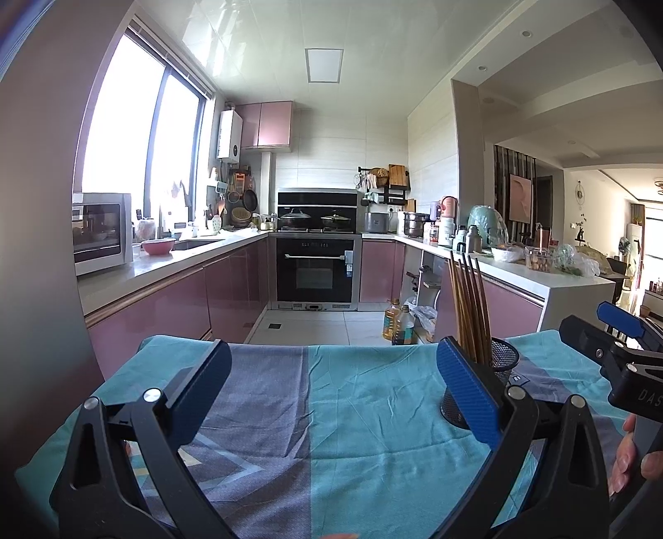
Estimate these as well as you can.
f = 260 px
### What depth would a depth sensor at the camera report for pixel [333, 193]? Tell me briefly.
Close to 9.1 ft.

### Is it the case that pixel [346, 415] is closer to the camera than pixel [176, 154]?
Yes.

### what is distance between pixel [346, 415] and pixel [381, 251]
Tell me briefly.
Around 7.4 ft.

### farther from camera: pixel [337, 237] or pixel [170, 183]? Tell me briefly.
Pixel [337, 237] is the farther one.

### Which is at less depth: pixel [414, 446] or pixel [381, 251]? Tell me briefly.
Pixel [414, 446], by the look of it.

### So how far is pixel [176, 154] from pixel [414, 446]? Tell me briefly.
~7.7 ft

